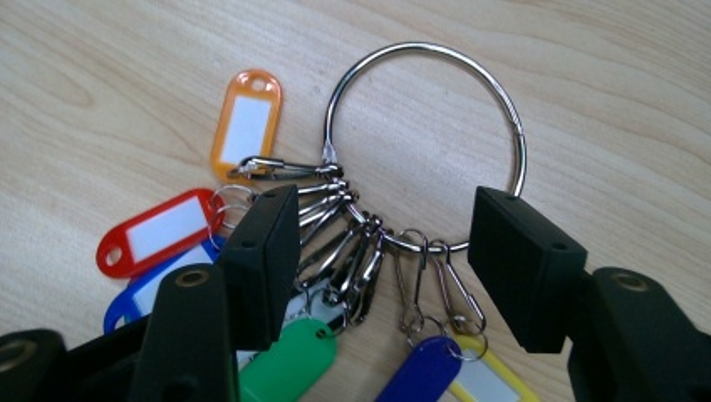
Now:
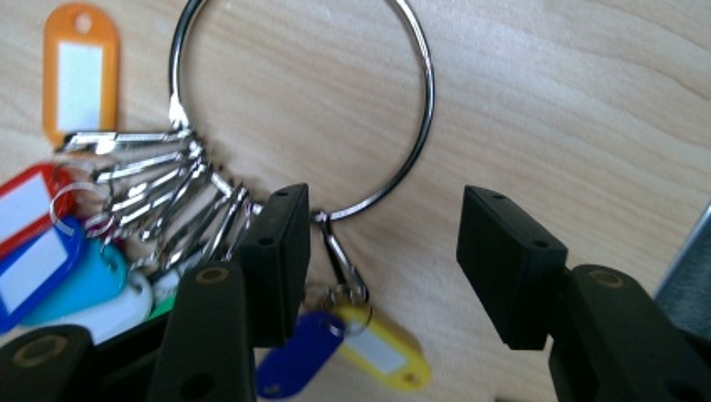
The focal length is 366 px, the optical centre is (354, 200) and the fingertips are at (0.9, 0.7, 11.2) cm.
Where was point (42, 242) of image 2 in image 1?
[187, 256]
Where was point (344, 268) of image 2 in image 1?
[460, 296]
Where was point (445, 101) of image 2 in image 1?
[532, 160]
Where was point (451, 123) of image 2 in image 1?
[538, 178]
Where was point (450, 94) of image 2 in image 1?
[535, 156]
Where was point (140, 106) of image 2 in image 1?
[290, 148]
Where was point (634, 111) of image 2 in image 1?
[674, 178]
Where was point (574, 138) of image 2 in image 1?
[631, 195]
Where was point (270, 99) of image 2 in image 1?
[397, 150]
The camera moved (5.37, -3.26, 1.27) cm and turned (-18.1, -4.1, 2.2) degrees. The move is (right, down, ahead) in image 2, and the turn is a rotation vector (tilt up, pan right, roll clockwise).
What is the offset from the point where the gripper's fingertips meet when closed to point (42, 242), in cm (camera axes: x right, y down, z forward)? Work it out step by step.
Match in image 1: (187, 256)
Lens distortion: small
Without the rotation = (187, 256) rotated by (18.1, 4.1, -2.2) degrees = (218, 145)
Disparity in x = 218 − 42 = 176 px
Pixels from centre = 218 − 354 = -136 px
Depth = (focal length × move right − pixels from centre × move ahead) / disparity = (366 × 5.37 − (-136) × 1.27) / 176 = (1965.42 − (-172.72)) / 176 = 2138.14 / 176 = 12.1 cm
Right of the camera = (x − centre x) × depth / focal length = (42 − 354) × 12.1 / 366 = -10.3 cm
Down from the camera = (y − centre y) × depth / focal length = (242 − 200) × 12.1 / 366 = 1.4 cm
Offset = (right, down, depth) − fingertips = (-10.3, 1.4, 12.1) − (0.9, 0.7, 11.2) = (-11.2, 0.7, 0.9) cm
Would closing now pinch that exact spot? no
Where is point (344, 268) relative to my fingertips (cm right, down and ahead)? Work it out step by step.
Match in image 1: (460, 296)
Lens distortion: small
Without the rotation = (460, 296) rotated by (18.1, 4.1, -2.2) degrees = (487, 174)
Disparity in x = 487 − 344 = 143 px
Pixels from centre = 487 − 354 = 133 px
Depth = (focal length × move right − pixels from centre × move ahead) / disparity = (366 × 5.37 − 133 × 1.27) / 143 = (1965.42 − 168.91) / 143 = 1796.51 / 143 = 12.6 cm
Right of the camera = (x − centre x) × depth / focal length = (344 − 354) × 12.6 / 366 = -0.3 cm
Down from the camera = (y − centre y) × depth / focal length = (268 − 200) × 12.6 / 366 = 2.3 cm
Offset = (right, down, depth) − fingertips = (-0.3, 2.3, 12.6) − (0.9, 0.7, 11.2) = (-1.2, 1.6, 1.4) cm
Would closing now pinch that exact spot? no
